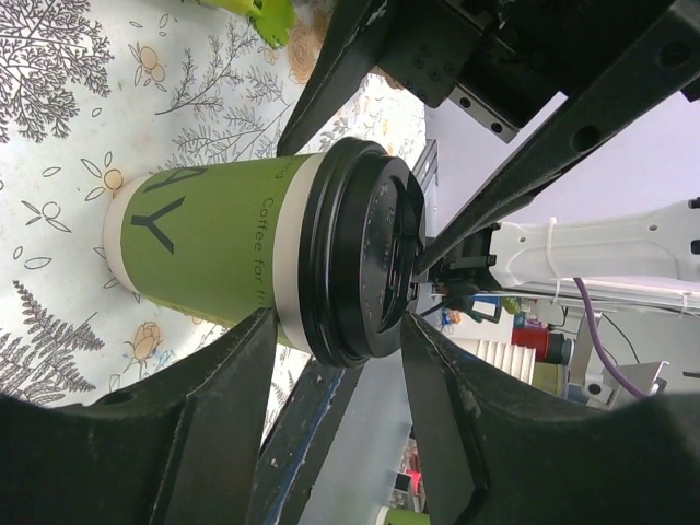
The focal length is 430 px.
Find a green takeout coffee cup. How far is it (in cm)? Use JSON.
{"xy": [312, 237], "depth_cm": 13.3}
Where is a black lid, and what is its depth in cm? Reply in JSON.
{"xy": [363, 235], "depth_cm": 13.4}
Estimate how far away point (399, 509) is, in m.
0.730
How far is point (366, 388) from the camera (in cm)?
56.8
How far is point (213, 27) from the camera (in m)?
0.236
